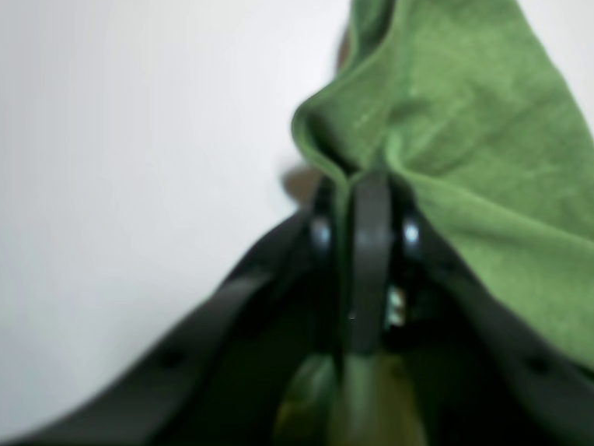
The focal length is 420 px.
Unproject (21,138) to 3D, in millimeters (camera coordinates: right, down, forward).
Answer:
(-82, -25, 138)

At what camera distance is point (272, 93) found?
0.13 m

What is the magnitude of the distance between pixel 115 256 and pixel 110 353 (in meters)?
0.03

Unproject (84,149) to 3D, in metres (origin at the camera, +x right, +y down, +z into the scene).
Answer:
(-0.063, -0.022, 0.136)

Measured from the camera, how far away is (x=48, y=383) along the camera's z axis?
13.5 centimetres

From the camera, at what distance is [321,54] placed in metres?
0.13

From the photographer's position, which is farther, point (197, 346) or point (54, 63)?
point (54, 63)

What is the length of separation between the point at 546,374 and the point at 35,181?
14.3 cm

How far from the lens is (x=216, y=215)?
13.1 centimetres

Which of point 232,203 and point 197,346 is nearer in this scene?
point 197,346

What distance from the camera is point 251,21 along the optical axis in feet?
0.43

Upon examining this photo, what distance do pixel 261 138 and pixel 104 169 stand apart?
48 millimetres

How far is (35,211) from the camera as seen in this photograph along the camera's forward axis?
0.450 ft

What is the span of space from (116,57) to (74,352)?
3.49 inches

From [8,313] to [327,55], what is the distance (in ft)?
0.40

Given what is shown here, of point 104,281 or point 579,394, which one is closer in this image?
point 579,394

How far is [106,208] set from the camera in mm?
134

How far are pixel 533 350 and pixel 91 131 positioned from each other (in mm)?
132

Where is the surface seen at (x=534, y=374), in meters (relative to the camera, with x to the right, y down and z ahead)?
(0.035, 0.023, 0.058)

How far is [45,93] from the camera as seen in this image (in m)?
0.14

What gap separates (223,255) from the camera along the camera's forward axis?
0.13 m
